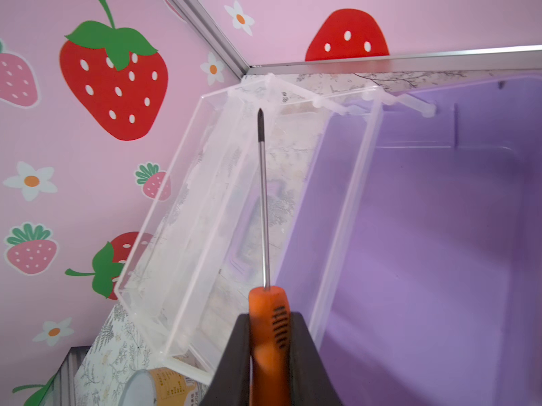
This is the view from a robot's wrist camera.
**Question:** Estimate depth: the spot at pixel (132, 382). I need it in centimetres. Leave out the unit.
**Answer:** 27.7

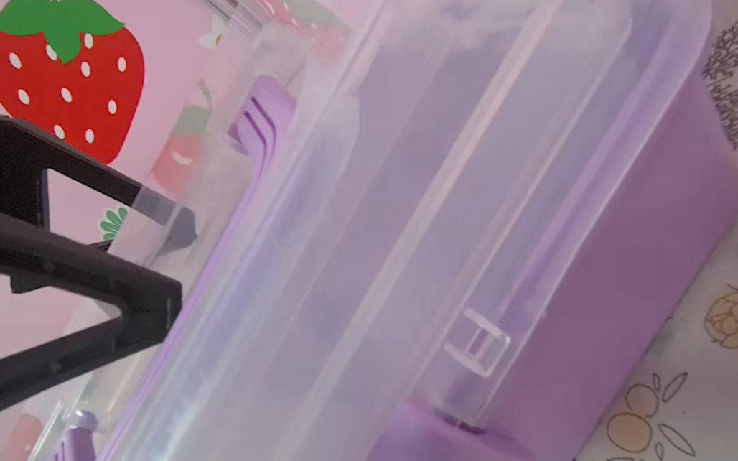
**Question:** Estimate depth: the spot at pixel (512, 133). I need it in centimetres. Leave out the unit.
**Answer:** 10.0

